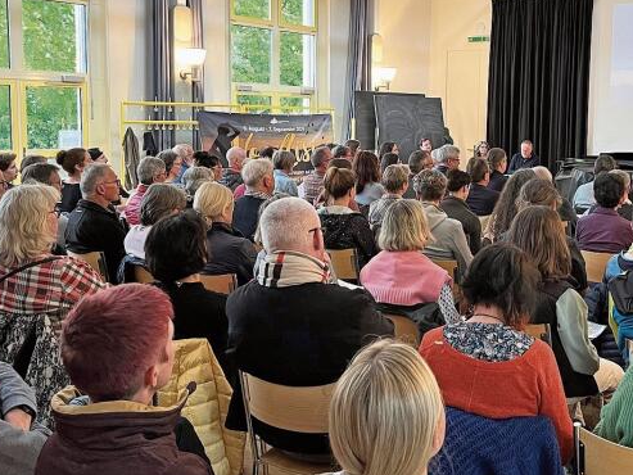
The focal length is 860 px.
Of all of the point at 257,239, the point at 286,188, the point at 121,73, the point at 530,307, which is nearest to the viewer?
the point at 530,307

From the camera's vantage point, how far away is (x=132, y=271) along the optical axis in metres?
4.46

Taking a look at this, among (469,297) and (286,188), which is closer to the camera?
(469,297)

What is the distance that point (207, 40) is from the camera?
12199 millimetres

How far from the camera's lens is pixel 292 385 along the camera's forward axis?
9.87 feet

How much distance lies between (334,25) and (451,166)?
649 cm

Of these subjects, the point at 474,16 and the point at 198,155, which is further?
the point at 474,16

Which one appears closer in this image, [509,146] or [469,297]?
[469,297]

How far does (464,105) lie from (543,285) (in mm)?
12873

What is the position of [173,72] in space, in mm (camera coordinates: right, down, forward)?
(-1884, -2185, 11504)

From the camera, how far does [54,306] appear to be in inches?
121

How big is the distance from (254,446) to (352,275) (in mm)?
2207

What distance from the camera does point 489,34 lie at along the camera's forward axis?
15357 mm

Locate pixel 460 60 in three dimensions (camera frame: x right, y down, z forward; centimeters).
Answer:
(266, -326, 1583)

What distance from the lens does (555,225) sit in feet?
11.5

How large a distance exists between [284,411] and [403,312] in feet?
3.90

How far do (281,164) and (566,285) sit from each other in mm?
4933

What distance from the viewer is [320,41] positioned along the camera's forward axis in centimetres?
1412

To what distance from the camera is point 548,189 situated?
5.02 meters

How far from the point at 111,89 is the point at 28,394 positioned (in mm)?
9196

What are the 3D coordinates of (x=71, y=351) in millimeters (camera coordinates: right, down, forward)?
(-507, 236, 1791)

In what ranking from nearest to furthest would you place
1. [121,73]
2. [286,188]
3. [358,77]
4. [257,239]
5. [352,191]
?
[257,239] → [352,191] → [286,188] → [121,73] → [358,77]

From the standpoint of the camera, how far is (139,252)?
4.74m
